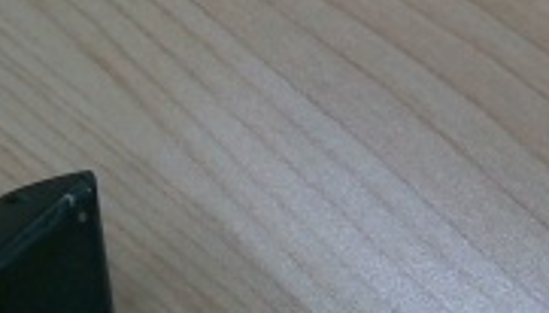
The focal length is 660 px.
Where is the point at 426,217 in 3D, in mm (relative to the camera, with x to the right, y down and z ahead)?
(24, 10, 102)

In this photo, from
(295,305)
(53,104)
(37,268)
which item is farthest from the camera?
(53,104)

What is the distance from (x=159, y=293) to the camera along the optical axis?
0.103 meters

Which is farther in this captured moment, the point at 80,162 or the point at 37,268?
the point at 80,162

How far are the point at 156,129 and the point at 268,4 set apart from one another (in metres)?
0.031

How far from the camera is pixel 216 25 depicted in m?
0.123

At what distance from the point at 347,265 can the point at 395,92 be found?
32 mm

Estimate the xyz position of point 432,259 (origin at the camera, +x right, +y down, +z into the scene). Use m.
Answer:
(0.024, 0.016, 0.099)

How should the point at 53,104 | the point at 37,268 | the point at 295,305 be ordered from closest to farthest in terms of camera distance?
1. the point at 37,268
2. the point at 295,305
3. the point at 53,104

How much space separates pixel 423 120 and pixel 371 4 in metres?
0.026

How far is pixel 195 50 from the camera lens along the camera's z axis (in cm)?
12.2

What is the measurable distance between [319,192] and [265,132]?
0.015 meters

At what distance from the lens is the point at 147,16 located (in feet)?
0.414

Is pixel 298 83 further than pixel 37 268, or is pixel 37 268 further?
pixel 298 83

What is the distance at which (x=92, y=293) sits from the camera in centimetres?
8.5

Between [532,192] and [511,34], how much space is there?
0.102 ft

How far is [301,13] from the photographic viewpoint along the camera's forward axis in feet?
0.401

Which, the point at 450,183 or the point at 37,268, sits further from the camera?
the point at 450,183

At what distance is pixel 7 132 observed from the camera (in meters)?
0.119

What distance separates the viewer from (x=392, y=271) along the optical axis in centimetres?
9.9

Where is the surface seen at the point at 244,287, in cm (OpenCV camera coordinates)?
(-0.4, 2.0, 10.1)

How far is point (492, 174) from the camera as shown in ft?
0.339

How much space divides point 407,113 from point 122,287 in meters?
0.053
